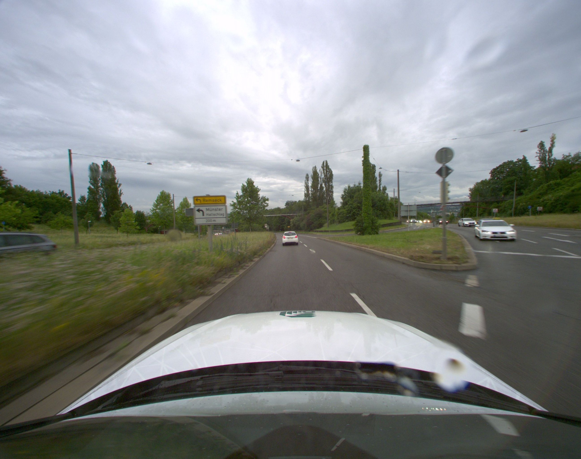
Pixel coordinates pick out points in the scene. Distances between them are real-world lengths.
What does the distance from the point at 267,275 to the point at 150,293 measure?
13.4 ft

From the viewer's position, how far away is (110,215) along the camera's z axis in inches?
2485

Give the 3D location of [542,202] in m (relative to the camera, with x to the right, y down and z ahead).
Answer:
(62.61, -6.36, 54.98)

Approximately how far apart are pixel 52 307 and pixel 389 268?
858cm

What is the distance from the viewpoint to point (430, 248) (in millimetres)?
11564

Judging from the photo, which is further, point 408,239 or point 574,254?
point 408,239

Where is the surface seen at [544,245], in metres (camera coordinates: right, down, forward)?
(13.49, 0.90, 11.74)

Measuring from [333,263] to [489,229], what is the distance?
13.1m

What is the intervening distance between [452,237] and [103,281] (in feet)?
64.8

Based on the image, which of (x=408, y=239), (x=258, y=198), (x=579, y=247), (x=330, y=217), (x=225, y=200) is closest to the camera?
(x=225, y=200)

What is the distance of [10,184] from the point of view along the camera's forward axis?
140ft

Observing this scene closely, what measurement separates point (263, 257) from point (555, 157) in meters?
98.4

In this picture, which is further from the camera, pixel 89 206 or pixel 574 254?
pixel 89 206

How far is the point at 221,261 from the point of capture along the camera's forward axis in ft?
22.8

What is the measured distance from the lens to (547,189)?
187 feet

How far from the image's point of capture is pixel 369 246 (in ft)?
47.3

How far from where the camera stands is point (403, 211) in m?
30.9

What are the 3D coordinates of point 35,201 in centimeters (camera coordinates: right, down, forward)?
(-7510, -755, 6297)

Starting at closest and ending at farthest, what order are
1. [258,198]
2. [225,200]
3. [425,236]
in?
1. [225,200]
2. [425,236]
3. [258,198]

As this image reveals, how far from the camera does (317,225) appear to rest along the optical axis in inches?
2573

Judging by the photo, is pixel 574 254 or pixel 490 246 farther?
pixel 490 246

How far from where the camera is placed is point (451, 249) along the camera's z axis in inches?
433

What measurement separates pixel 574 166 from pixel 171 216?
12517 centimetres
